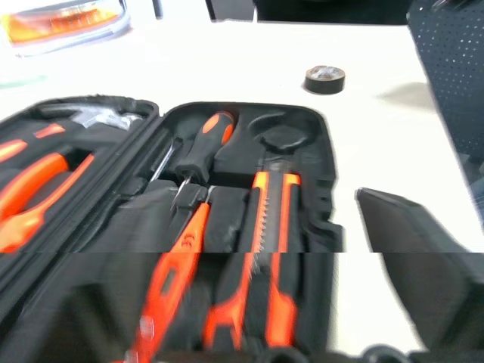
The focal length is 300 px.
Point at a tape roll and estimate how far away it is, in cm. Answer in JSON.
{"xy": [325, 79], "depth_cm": 33.7}
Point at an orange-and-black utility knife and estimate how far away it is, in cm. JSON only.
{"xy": [252, 313], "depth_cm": 12.6}
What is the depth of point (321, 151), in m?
0.214
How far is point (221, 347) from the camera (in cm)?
11.2
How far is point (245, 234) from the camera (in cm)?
15.9
